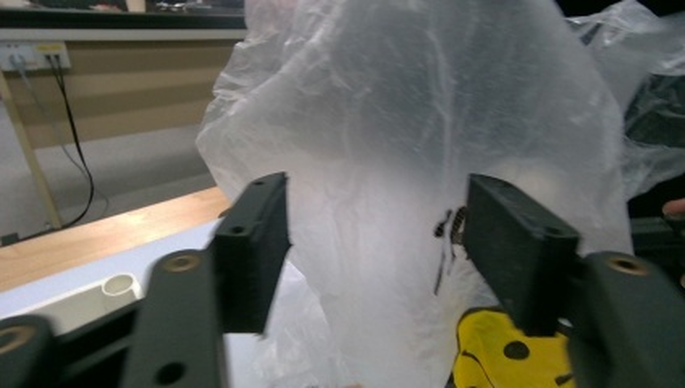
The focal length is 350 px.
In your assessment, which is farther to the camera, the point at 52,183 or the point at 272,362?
the point at 52,183

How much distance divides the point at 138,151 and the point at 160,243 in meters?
1.886

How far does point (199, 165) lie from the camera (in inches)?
74.55

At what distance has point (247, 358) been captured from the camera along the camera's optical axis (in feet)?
0.891

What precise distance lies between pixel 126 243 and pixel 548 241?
424mm

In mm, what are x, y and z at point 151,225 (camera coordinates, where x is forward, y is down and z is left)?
(417, 38, 229)

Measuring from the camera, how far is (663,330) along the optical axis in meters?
0.051

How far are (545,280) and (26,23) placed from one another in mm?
1446

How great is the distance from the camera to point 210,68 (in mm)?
1456

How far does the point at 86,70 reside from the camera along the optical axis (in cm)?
116.8

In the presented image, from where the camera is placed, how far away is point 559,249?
0.230ft

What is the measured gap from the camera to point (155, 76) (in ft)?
4.348

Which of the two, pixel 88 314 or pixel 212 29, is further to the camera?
pixel 212 29

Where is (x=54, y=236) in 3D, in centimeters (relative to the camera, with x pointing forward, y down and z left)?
(38.1, 4.7, 31.6)

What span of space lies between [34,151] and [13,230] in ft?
1.181

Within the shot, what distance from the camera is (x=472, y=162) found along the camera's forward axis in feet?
0.423

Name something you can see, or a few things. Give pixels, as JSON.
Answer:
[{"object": "bag", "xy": [388, 162]}]
